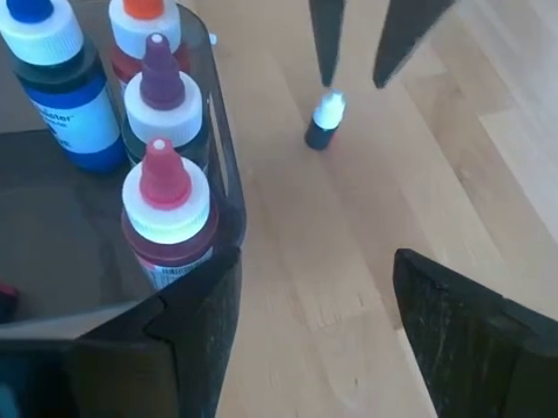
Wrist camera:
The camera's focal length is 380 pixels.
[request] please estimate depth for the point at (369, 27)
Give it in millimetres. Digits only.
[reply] 321
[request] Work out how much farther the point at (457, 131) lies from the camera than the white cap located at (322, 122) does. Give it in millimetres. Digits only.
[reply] 46
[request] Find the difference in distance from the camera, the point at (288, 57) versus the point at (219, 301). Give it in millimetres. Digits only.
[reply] 210
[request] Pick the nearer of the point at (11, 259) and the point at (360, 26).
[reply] point at (11, 259)
